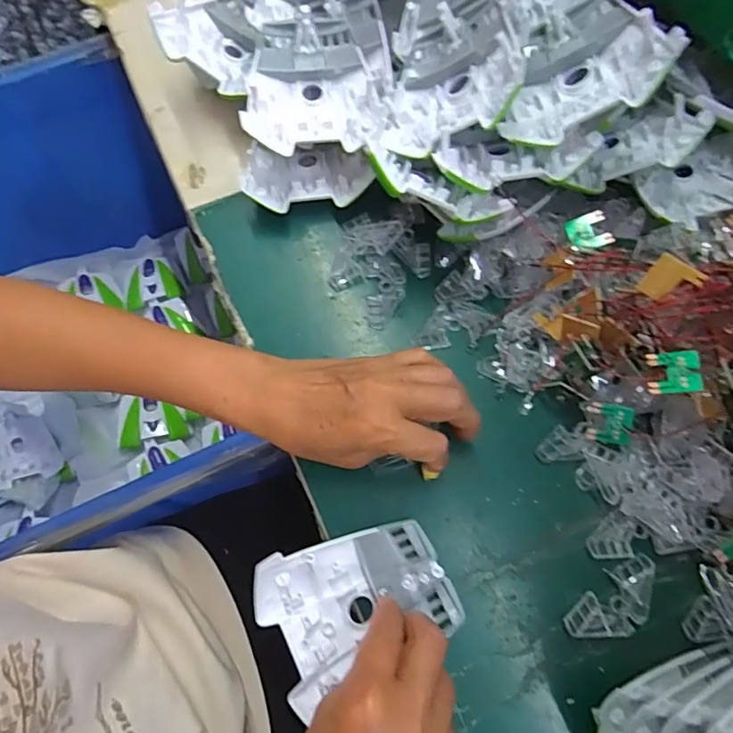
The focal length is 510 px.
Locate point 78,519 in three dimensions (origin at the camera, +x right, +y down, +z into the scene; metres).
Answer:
(-0.223, 0.118, 0.392)

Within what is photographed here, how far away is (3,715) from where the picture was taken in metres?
0.222

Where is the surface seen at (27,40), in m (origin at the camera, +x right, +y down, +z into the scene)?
(-0.412, -0.396, 0.617)

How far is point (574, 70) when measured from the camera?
33.8 centimetres

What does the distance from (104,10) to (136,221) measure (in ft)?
1.108

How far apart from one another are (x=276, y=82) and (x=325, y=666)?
40.4 cm

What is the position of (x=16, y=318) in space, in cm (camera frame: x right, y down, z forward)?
(-20.8, -2.8, 30.2)

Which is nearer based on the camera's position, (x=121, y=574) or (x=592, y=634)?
(x=592, y=634)

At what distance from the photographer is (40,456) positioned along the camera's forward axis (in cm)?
71.6

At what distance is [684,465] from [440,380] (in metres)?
0.165

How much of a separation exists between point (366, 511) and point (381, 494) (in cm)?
1.5

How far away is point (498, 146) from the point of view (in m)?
0.360

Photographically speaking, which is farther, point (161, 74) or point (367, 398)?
point (161, 74)

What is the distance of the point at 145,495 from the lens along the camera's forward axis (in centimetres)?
40.4

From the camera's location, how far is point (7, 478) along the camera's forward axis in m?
0.703

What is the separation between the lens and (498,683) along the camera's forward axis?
1.008 feet

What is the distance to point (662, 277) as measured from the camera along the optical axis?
0.960ft

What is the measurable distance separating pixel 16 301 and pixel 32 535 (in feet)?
0.627

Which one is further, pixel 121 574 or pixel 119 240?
pixel 119 240

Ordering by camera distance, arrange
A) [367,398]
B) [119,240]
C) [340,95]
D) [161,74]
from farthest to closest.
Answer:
[119,240]
[161,74]
[340,95]
[367,398]

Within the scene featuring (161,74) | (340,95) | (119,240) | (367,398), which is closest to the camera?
(367,398)

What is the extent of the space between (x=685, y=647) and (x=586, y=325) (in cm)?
20.2

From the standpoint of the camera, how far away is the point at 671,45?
0.951 ft
